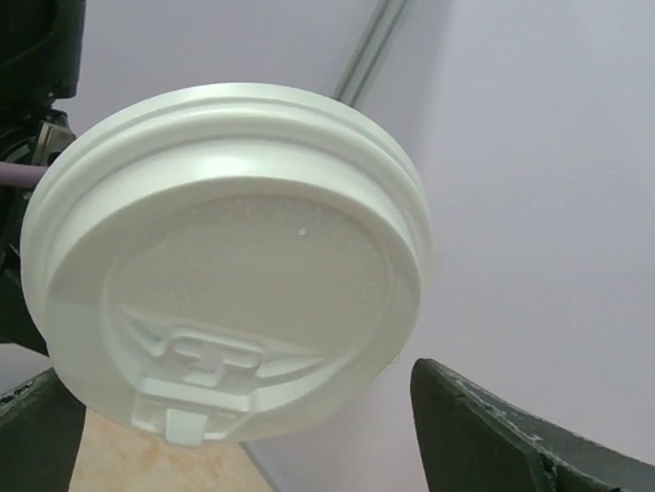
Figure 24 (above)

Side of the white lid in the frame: left.
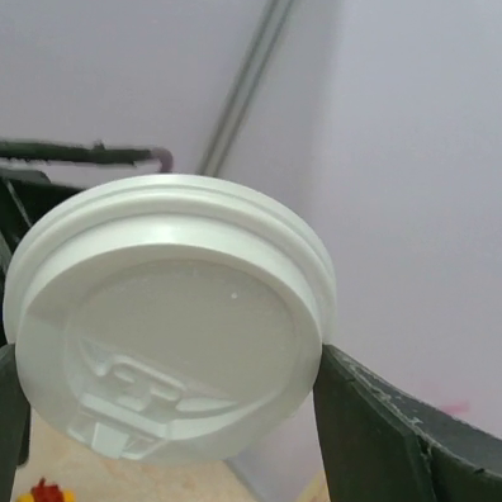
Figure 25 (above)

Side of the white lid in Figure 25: left.
